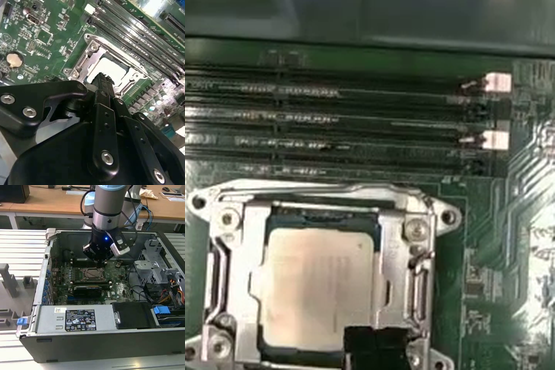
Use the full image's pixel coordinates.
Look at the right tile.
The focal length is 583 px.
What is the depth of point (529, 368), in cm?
21.5
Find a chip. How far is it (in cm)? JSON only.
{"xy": [316, 283], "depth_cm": 20.8}
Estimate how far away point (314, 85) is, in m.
0.220
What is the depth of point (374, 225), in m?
0.213
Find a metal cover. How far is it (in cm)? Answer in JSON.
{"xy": [418, 285], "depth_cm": 21.0}
